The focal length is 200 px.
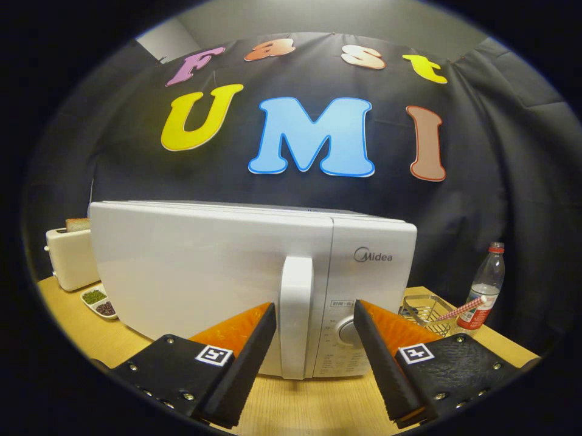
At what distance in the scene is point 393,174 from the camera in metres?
0.49

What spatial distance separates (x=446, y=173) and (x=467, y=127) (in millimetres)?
277

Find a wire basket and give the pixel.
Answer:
[426,311]

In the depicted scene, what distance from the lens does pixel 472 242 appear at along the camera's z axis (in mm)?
450

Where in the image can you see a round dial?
[347,332]

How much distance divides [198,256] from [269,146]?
44.5cm

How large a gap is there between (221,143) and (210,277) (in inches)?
20.00

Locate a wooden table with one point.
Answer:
[311, 406]

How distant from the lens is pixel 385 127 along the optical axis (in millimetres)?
480

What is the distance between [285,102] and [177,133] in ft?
1.24

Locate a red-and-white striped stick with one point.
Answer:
(461, 309)

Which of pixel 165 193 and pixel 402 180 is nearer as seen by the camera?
pixel 402 180

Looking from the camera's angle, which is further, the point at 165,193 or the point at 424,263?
the point at 165,193

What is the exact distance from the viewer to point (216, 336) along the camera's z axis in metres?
0.08

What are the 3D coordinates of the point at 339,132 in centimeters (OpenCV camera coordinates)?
(12.5, -27.5, 49.1)

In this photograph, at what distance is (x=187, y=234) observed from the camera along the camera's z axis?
15.3 cm

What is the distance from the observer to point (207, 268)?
153mm

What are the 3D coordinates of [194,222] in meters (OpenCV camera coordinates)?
(-0.080, 0.003, 0.151)

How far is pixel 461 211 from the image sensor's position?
18.21 inches

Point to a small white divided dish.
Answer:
[98,301]

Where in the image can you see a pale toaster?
(70, 257)

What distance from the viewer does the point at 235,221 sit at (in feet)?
0.49
